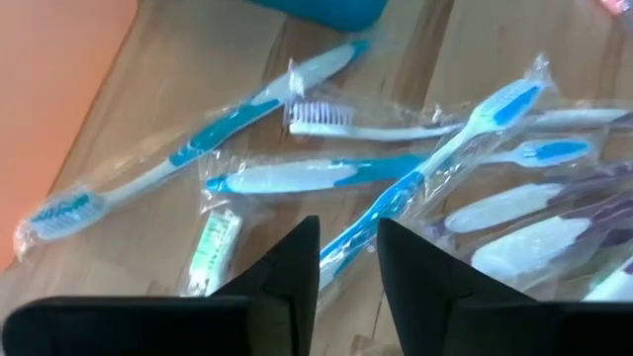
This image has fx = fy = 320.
Distance of the blue-and-white brush at (434, 157) from the lens? Round it. Answer in a sentence.
Answer: The blue-and-white brush at (434, 157) is at a depth of 0.17 m.
In this image, which is closer: the surface at (300, 234) or the surface at (73, 127)? Answer in a sentence.
Answer: For the surface at (300, 234) versus the surface at (73, 127), closer to the camera is the surface at (300, 234).
is the camera less than 0.1 m away from the surface at (324, 27)
(yes/no)
Answer: No.
Please report the distance between the lens and the surface at (35, 93). Round it. Answer in a sentence.
Answer: The surface at (35, 93) lies at roughly 0.17 m from the camera.
Let me know the depth of the surface at (348, 306). Round it. Answer in a sentence.
Answer: From the viewpoint of this photo, the surface at (348, 306) is 0.16 m away.
Can you tell how far the surface at (337, 34) is from the camera? Round it. Answer in a sentence.
Answer: The surface at (337, 34) appears at a camera distance of 0.18 m.
